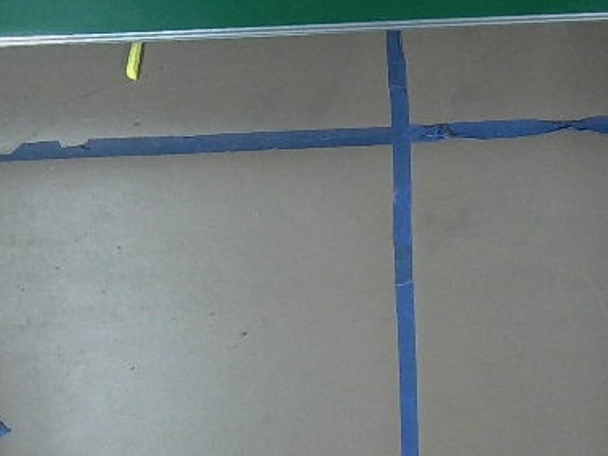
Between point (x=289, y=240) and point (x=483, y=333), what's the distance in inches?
5.0 inches
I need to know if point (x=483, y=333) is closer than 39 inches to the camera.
Yes
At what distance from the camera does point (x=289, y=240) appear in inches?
17.0 inches
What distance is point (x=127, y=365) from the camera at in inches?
17.5 inches
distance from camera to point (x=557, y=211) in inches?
16.6 inches
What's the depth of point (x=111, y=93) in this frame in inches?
16.8 inches
